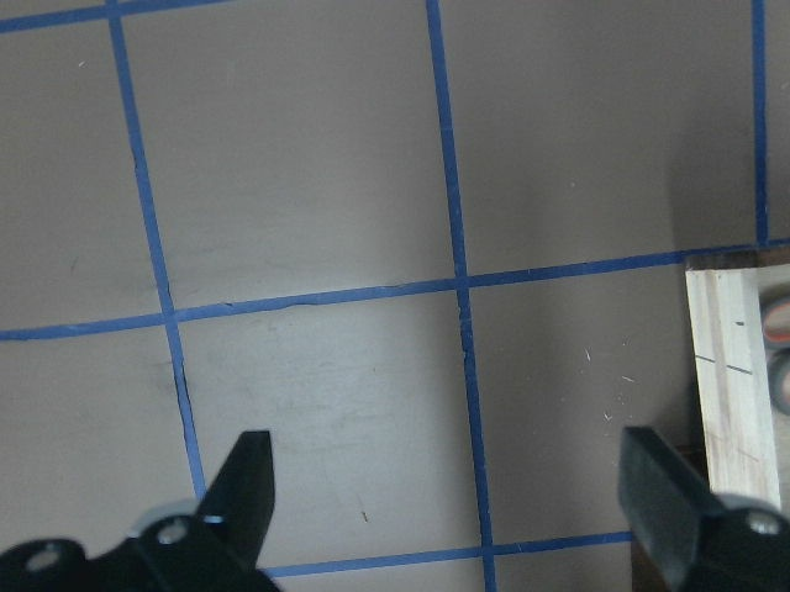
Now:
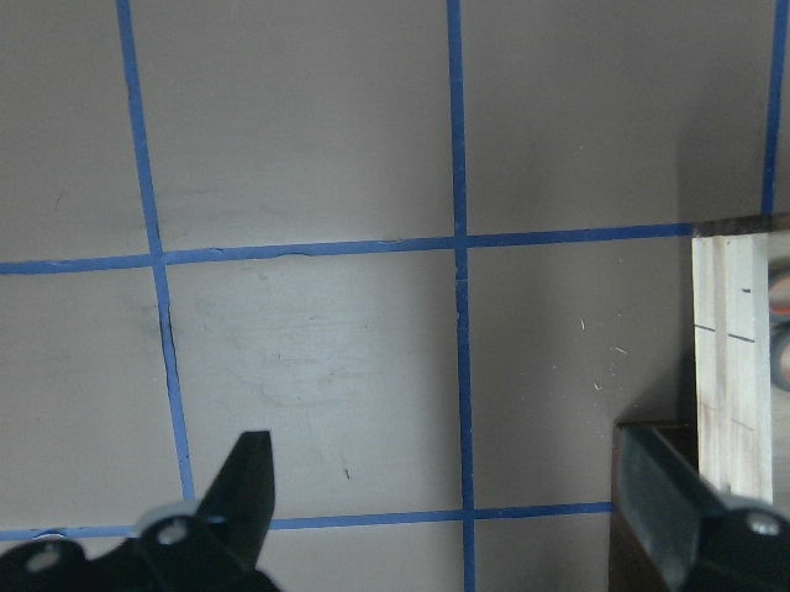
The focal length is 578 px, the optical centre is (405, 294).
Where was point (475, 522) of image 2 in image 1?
[495, 558]
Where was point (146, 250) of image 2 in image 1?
[158, 310]
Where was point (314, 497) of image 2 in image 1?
[333, 541]
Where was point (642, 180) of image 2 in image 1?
[635, 212]
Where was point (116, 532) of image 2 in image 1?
hidden
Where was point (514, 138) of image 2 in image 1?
[507, 180]
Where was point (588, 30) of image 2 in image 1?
[571, 72]
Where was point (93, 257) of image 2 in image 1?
[108, 318]
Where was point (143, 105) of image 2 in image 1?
[149, 172]
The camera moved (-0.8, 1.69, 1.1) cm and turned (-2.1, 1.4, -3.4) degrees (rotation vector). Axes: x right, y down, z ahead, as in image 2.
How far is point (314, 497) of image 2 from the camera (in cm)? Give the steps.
In image 1: (333, 541)
Lens distortion: small
Without the rotation = (333, 541) rotated by (2.1, -1.4, 3.4) degrees = (306, 512)
Shift in y = 512 − 497 = 15 px
Pixels from centre = 512 − 294 = 218 px
Depth = (focal length × move down − pixels from centre × move ahead) ÷ shift = (578 × 1.69 − 218 × 1.1) ÷ 15 = (976.82 − 239.8) ÷ 15 = 737.02 ÷ 15 = 49.1 cm
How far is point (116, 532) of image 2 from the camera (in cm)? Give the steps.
In image 1: hidden, so can't triangulate
Depth ≈ 49.4 cm
